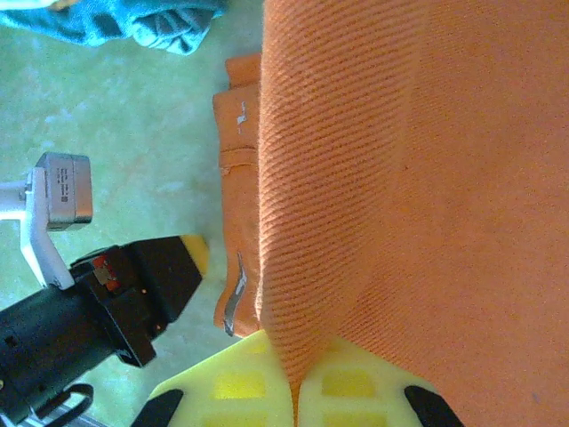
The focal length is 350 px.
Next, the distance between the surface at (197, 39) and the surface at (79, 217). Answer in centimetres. About 14.9 centimetres
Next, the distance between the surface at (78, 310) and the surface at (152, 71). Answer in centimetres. About 19.1 centimetres
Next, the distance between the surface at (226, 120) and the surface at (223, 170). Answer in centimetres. About 3.6 centimetres
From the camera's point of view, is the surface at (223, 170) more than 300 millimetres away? No
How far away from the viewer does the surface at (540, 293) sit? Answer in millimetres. About 182 millimetres
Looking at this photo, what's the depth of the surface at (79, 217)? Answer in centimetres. About 20.5 centimetres
